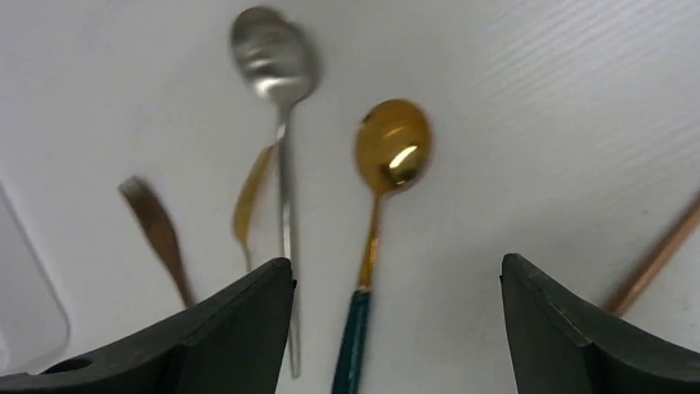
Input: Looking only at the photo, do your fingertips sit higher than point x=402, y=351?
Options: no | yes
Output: yes
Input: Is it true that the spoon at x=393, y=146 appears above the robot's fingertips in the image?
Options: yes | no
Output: yes
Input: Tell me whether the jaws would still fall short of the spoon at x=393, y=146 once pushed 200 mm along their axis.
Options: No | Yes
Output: No
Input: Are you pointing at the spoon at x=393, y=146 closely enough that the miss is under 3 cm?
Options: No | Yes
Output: No
